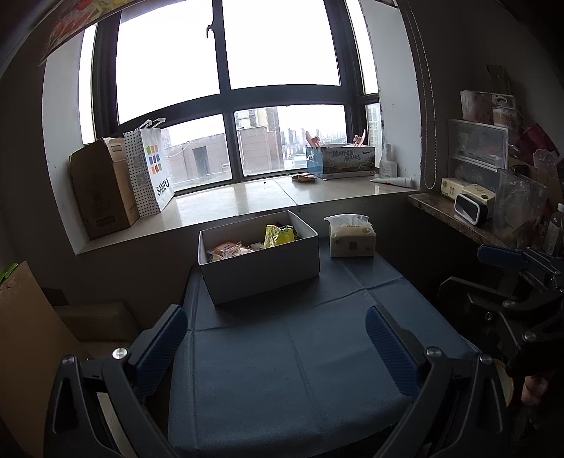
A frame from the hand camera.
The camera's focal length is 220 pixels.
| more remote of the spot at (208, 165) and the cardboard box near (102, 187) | spot at (208, 165) |
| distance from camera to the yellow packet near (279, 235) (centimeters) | 58.2 |
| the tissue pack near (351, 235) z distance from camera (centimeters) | 59.3 |
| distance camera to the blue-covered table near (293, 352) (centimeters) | 37.1 |
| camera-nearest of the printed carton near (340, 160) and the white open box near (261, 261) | white open box |
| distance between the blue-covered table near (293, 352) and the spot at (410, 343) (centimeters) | 34.0 |
